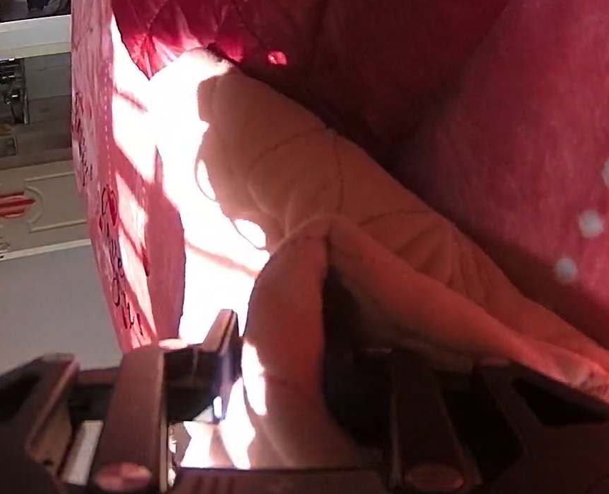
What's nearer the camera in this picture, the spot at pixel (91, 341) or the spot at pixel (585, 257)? spot at pixel (585, 257)
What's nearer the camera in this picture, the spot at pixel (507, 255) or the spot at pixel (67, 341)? spot at pixel (507, 255)
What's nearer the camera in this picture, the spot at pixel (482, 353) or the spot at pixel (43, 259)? spot at pixel (482, 353)
